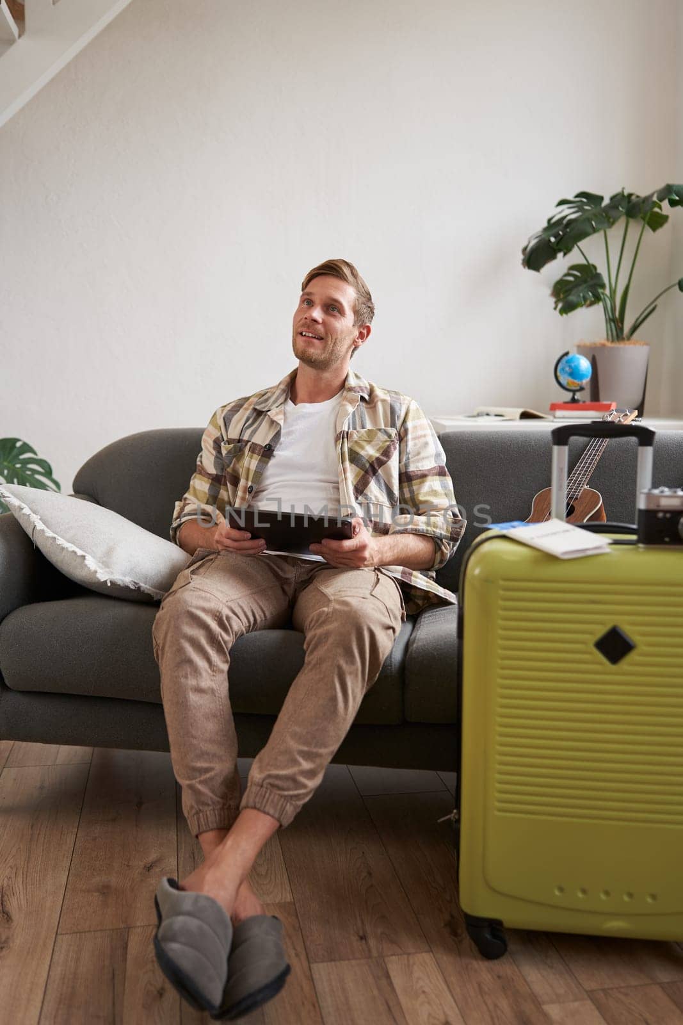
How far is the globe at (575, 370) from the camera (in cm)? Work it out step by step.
Opposite edges: (573, 353), (573, 392)
Actual span: about 13.2 cm
Span in pixels = 392 - 353 = 39 px
Focal length: about 890 px
Distance = focal length * actual span / span in pixels = 890 * 13.2 / 39 = 301.2 cm
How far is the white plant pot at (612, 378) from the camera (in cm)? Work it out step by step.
Opposite edges: (638, 341), (639, 416)
Actual span: about 26.0 cm
Span in pixels = sqrt((639 - 638)^2 + (416 - 341)^2) = 75 px
Distance = focal length * actual span / span in pixels = 890 * 26.0 / 75 = 308.5 cm
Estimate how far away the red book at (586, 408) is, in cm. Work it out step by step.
Opposite edges: (549, 408), (615, 407)
Actual span: about 21.4 cm
Span in pixels = sqrt((615 - 549)^2 + (408 - 407)^2) = 66 px
Distance = focal length * actual span / span in pixels = 890 * 21.4 / 66 = 288.6 cm
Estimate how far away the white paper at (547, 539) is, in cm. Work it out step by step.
Opposite edges: (499, 526), (610, 550)
Actual span: about 17.2 cm
Span in pixels = sqrt((610 - 499)^2 + (550 - 526)^2) = 114 px
Distance = focal length * actual span / span in pixels = 890 * 17.2 / 114 = 134.3 cm
